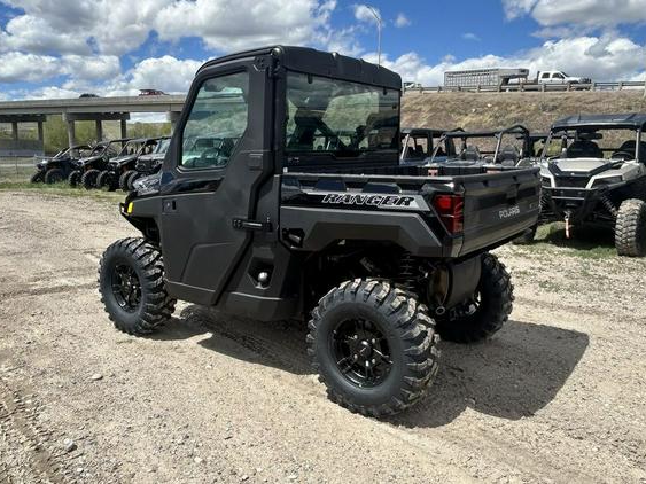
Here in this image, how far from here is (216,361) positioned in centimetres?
464

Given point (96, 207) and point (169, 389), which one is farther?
point (96, 207)

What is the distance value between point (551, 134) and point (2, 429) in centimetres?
1053

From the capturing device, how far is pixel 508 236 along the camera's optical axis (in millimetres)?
4137

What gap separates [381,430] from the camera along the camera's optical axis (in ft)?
11.7

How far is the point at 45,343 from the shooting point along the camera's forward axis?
5005 millimetres

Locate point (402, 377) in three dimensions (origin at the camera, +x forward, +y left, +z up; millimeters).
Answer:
(3466, -476, -818)

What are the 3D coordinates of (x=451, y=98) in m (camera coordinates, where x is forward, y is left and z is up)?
(44.81, -9.99, 11.20)

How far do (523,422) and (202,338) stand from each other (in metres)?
2.81

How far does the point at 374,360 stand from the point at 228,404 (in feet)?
3.43

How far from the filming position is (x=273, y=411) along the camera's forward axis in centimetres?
379

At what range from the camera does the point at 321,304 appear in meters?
3.82

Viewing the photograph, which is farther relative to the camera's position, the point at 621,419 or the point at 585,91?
the point at 585,91

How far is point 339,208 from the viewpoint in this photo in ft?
12.2

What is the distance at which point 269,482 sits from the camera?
3.02 meters

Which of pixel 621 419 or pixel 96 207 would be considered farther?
pixel 96 207

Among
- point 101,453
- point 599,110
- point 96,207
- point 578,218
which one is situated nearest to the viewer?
point 101,453

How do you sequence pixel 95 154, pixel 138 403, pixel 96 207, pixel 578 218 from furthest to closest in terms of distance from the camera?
1. pixel 95 154
2. pixel 96 207
3. pixel 578 218
4. pixel 138 403

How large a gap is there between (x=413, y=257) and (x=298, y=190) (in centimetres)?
91

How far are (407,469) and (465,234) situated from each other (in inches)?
53.7

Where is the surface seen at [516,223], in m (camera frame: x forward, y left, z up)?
(4.14, -1.39, 0.14)

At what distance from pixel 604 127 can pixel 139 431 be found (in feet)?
32.6

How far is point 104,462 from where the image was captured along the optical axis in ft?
10.4
